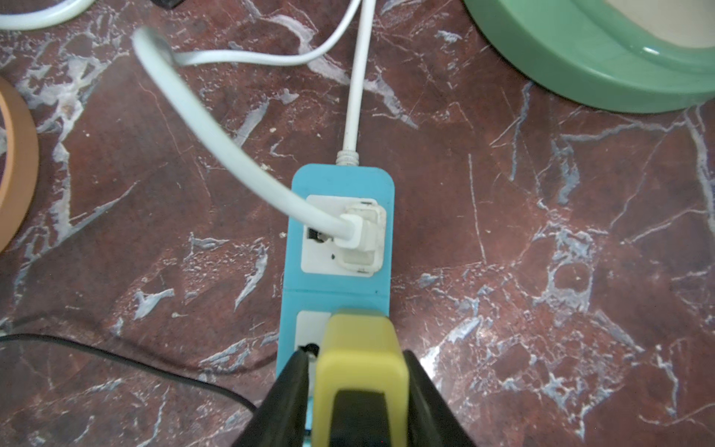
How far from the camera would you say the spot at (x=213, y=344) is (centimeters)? 14.3
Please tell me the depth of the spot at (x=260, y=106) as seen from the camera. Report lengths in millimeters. 155
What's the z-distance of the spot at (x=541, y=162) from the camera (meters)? 0.149
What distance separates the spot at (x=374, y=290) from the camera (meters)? 0.114
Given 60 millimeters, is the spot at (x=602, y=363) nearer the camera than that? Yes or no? no
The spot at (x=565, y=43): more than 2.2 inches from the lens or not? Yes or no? yes
